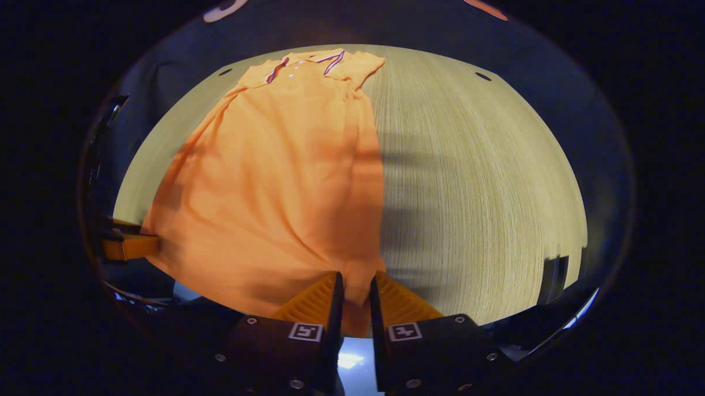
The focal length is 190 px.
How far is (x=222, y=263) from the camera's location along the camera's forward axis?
0.451ft

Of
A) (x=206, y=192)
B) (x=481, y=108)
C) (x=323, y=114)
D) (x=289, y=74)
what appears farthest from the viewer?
(x=289, y=74)

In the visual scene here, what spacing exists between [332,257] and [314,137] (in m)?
0.144

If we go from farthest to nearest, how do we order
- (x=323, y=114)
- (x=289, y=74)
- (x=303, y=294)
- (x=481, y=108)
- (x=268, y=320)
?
(x=289, y=74) → (x=481, y=108) → (x=323, y=114) → (x=303, y=294) → (x=268, y=320)

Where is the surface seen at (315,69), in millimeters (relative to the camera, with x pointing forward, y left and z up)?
(280, 73, 288)

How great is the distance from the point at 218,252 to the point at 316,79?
321mm

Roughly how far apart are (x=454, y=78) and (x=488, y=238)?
1.275 feet

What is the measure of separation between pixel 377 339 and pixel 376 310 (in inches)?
1.00

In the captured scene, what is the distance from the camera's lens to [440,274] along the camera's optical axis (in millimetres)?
137

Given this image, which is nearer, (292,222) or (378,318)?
(378,318)

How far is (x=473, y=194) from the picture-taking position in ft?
0.551

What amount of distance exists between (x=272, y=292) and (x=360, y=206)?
4.61 inches

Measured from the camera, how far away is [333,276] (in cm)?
13.1

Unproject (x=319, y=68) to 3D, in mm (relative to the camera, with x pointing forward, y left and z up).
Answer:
(283, 65, 294)

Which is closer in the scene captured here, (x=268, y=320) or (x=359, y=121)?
(x=268, y=320)

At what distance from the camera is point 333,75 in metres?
0.255

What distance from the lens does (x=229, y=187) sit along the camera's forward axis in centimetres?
16.9

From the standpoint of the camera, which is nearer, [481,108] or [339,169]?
[339,169]

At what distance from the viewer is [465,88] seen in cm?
26.9

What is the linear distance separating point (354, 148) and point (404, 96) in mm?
154

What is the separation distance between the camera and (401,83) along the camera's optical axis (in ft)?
0.857

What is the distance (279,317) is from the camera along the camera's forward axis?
0.255ft

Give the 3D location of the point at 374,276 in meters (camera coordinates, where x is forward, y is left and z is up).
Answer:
(0.134, -0.017, -0.070)
